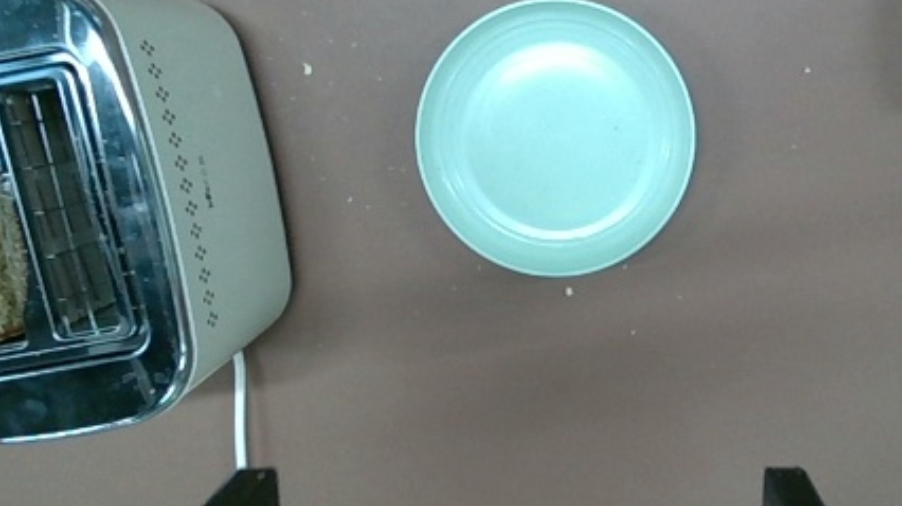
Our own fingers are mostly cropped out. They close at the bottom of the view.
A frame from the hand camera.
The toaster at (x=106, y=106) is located 362mm from the end effector's fingertips.
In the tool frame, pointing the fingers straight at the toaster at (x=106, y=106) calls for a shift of 234mm left and 74mm up.
